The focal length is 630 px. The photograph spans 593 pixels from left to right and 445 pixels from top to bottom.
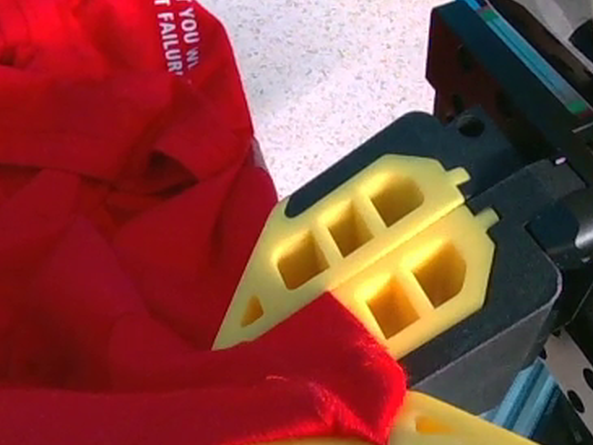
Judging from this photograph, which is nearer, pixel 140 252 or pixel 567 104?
pixel 567 104

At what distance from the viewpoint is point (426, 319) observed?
0.380 ft

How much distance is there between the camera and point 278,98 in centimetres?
45.3

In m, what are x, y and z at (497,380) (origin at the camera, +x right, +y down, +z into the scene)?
(0.041, 0.033, 0.127)

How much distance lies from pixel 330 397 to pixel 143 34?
0.355 meters

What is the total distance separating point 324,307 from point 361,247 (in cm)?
1.5

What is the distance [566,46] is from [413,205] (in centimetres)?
4.6

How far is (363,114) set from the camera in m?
0.489

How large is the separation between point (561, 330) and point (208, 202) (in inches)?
9.09

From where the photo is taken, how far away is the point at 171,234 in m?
0.335

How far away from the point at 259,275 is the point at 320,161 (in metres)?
0.318

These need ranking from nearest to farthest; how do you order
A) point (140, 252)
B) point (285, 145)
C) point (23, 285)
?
point (23, 285) < point (140, 252) < point (285, 145)

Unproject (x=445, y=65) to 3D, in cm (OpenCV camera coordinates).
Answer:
(3.7, -3.9, 15.2)

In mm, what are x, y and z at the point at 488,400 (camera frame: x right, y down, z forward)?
(42, 39, 135)

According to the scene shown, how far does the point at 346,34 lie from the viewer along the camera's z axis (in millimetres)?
521

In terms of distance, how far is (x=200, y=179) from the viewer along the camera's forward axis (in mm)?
349

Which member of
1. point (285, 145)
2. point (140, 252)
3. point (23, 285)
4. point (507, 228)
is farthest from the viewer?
point (285, 145)

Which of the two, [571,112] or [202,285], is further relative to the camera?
[202,285]

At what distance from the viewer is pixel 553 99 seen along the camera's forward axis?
0.128 m

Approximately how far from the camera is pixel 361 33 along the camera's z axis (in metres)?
0.530

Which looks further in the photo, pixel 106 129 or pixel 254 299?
pixel 106 129

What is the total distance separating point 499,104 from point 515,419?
369 mm

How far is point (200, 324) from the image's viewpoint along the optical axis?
1.057ft
